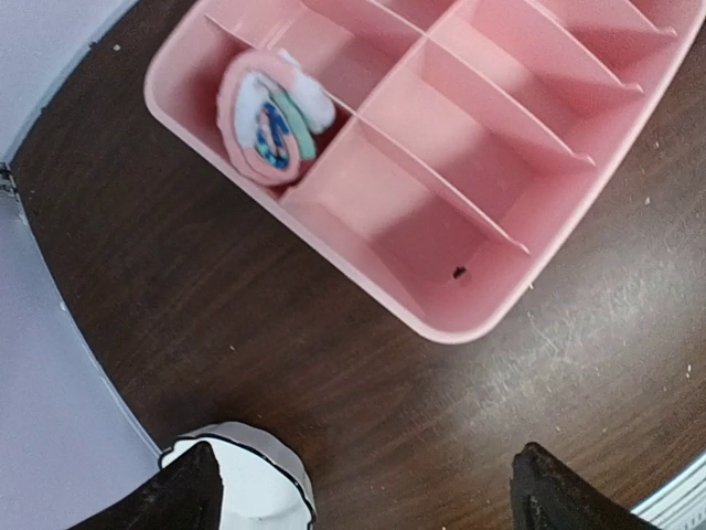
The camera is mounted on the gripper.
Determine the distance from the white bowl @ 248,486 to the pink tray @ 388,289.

Approx. 246 millimeters

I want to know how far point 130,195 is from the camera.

Approx. 272 millimeters

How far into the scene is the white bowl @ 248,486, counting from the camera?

Approx. 294 millimeters

